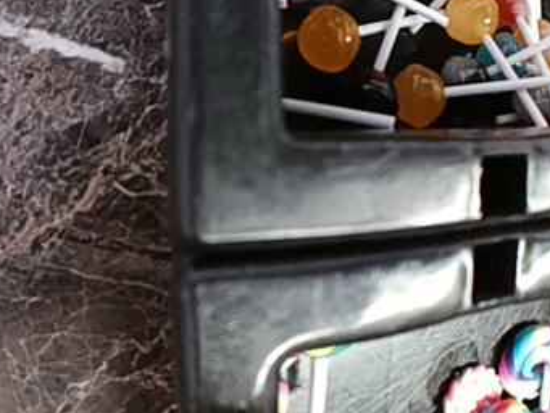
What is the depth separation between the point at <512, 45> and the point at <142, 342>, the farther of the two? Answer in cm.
2.4 centimeters

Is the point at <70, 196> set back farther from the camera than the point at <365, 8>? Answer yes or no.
yes

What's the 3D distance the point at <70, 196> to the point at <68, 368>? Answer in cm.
5.2 centimeters

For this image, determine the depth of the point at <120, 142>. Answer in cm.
15.4 centimeters

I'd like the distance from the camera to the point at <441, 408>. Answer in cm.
15.4 centimeters

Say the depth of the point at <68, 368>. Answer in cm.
15.4 centimeters

